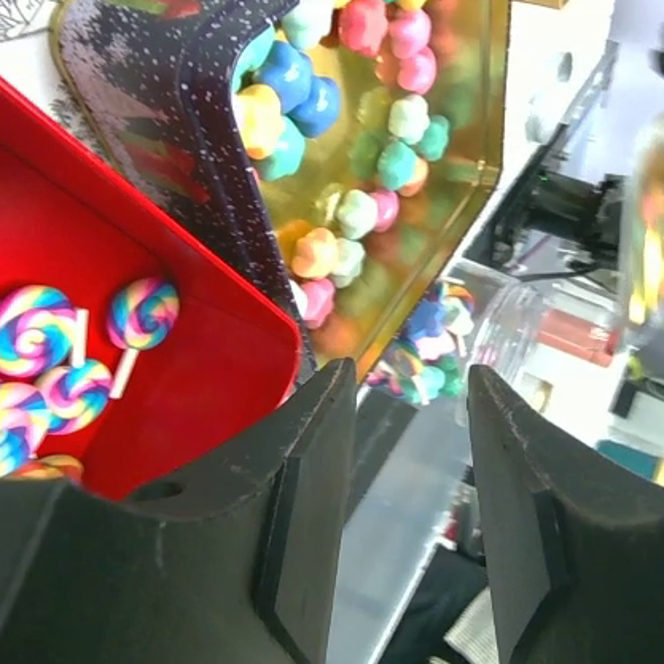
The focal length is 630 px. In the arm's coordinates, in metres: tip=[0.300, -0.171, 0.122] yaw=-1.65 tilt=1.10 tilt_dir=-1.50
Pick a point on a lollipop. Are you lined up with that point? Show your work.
Lollipop: at (147, 306)
Spot straight below the gripper: (186, 286)
Offset right in the picture ≈ 0.004 m
Offset up in the picture ≈ -0.023 m
Picture right, in the arm's axes = (cos(yaw), sin(yaw)) = (cos(-1.65), sin(-1.65)) = (-0.079, -0.997)
Picture up, in the arm's axes = (-sin(yaw), cos(yaw)) = (0.997, -0.079)
Move = offset right · picture right + offset up · picture up = 0.004 · (-0.079, -0.997) + (-0.023) · (0.997, -0.079) = (-0.023, -0.002) m
New position = tip + move = (0.300, -0.171) + (-0.023, -0.002) = (0.277, -0.173) m
Distance to move = √((-0.023)² + (-0.002)²) = 0.023 m
Lined up (within 0.02 m)? 0.023 ≥ 0.02, so no
